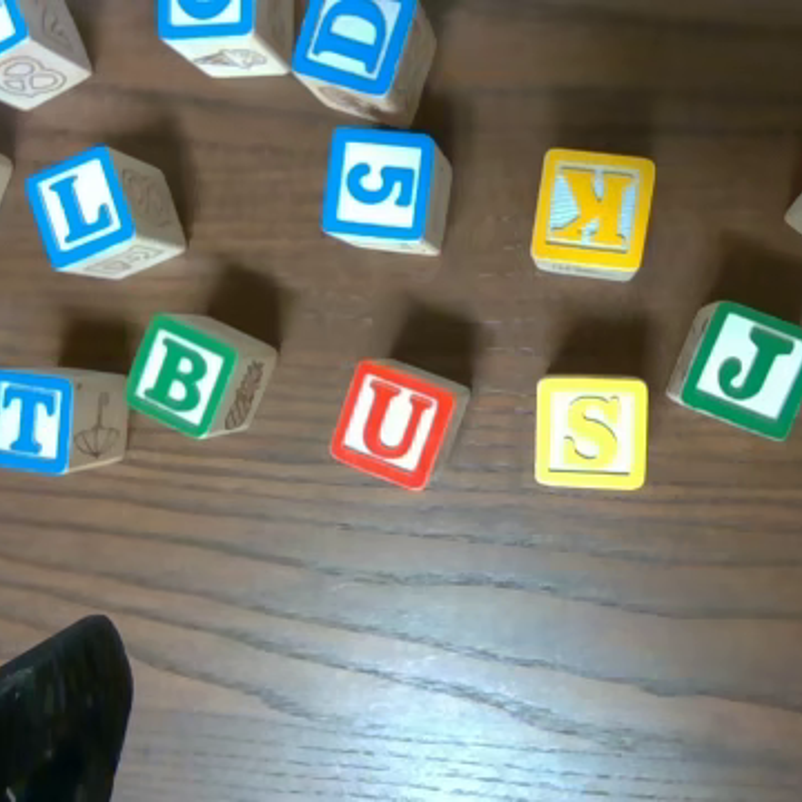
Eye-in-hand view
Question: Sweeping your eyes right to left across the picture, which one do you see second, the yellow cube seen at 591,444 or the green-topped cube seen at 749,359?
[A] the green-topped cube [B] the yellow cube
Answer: B

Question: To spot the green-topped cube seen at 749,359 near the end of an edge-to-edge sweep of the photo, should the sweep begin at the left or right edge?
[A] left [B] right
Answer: A

